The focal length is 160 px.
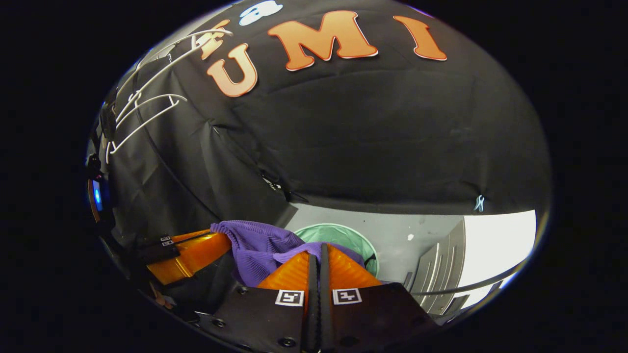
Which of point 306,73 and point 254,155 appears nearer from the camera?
point 306,73

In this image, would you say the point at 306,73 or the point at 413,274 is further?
the point at 413,274

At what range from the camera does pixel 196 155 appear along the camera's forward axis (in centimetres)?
78.9

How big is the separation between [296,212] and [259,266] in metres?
1.247

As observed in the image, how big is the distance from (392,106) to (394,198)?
0.726 m

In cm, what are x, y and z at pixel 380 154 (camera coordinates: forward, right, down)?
(74.6, 33.7, -15.3)

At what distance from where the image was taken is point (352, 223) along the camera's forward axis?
116.8cm

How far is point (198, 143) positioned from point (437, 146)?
1364 mm

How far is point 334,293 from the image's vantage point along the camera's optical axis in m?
0.064

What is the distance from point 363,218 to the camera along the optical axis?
1.170m

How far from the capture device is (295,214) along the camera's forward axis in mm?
1356

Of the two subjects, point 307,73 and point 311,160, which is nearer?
point 307,73

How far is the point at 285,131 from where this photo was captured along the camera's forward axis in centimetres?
79.4

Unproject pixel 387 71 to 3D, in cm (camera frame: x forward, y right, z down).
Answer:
(40.7, 27.5, -46.9)

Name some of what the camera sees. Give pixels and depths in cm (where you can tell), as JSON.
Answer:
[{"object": "pale floor", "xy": [422, 230], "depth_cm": 92.2}, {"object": "garment", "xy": [257, 247]}]

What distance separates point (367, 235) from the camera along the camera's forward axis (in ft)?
3.470

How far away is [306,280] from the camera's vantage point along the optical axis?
8.4cm

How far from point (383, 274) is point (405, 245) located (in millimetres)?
284
